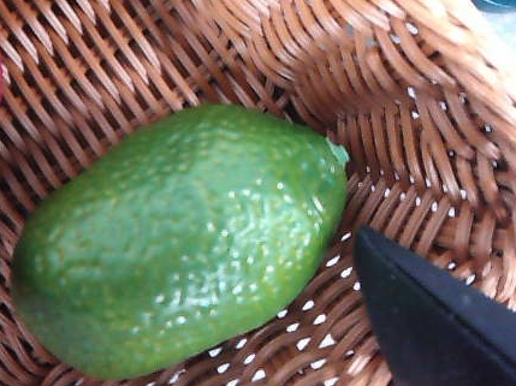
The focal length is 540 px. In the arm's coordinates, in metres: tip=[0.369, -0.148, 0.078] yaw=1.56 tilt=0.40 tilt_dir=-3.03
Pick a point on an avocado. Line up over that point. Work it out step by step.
Avocado: at (182, 235)
Going straight down, the gripper lands at: (182, 244)
Gap right in the picture ≈ 0.000 m
Gap up in the picture ≈ 0.004 m
Picture right, in the arm's axes = (cos(yaw), sin(yaw)) = (cos(1.56), sin(1.56)) = (0.011, 1.000)
Picture up, in the arm's axes = (-sin(yaw), cos(yaw)) = (-1.000, 0.011)
Move = gap right · picture right + gap up · picture up = 0.000 · (0.011, 1.000) + 0.004 · (-1.000, 0.011) = (-0.004, 0.000) m
New position = tip + move = (0.369, -0.148) + (-0.004, 0.000) = (0.365, -0.148) m
Distance to move = √((-0.004)² + 0.000²) = 0.004 m
Lined up to begin with (within 0.02 m)? 0.004 < 0.02, so yes
